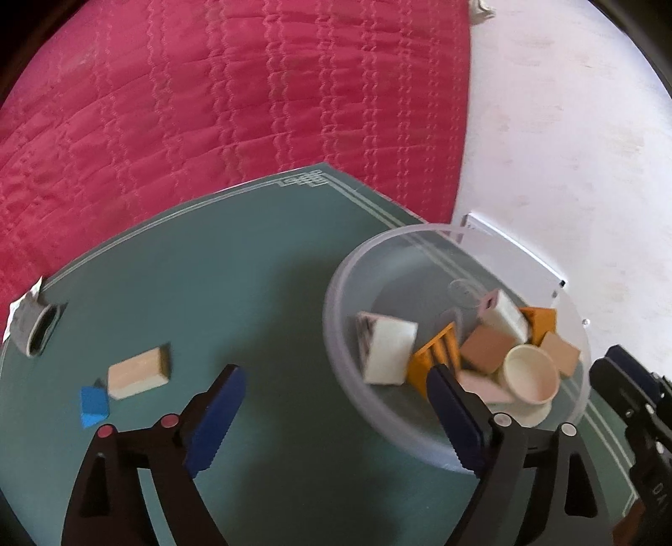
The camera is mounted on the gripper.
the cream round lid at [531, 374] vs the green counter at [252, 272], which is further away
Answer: The green counter.
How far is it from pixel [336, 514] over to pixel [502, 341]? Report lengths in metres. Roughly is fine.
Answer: 0.16m.
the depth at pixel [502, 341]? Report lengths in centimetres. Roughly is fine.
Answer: 16cm.
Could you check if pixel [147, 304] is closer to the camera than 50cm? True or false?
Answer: True.
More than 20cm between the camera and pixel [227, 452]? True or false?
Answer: False.
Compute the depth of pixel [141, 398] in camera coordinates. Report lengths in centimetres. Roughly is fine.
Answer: 15cm.
